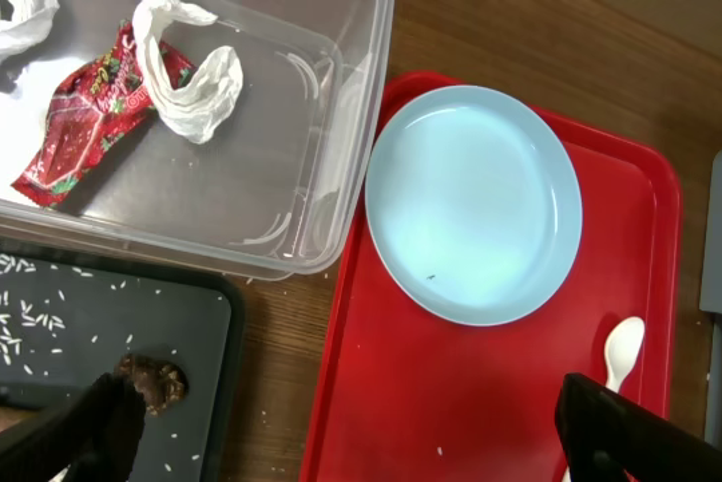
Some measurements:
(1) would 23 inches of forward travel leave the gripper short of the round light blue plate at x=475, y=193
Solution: no
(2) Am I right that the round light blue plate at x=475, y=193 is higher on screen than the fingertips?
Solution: Yes.
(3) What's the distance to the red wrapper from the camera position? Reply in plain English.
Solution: In this image, the depth of the red wrapper is roughly 11 inches.
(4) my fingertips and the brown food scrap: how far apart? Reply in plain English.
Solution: The brown food scrap lies roughly 8 inches from the fingertips.
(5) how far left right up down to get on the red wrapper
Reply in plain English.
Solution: Pointing the fingers straight at the red wrapper calls for a shift of 6 inches left and 1 inch up.
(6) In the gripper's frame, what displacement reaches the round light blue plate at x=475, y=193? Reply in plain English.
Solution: Using the gripper's own axes, the move from the fingertips to the round light blue plate at x=475, y=193 is 4 inches right, 2 inches down and 10 inches forward.
